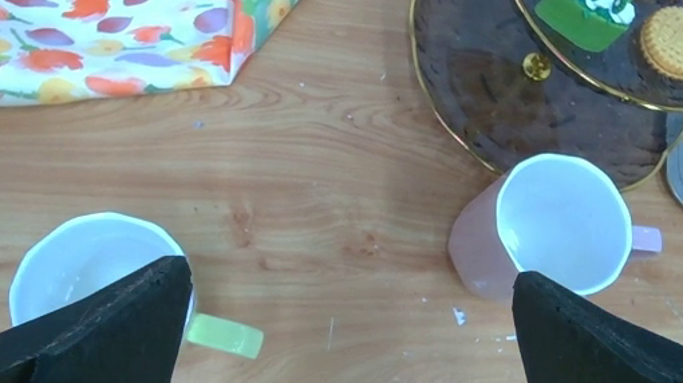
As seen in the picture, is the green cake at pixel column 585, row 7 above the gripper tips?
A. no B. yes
B
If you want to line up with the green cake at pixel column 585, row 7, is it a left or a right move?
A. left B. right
B
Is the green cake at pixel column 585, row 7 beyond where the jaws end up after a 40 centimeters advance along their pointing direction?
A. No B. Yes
A
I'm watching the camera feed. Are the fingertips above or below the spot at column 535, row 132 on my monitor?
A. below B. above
A
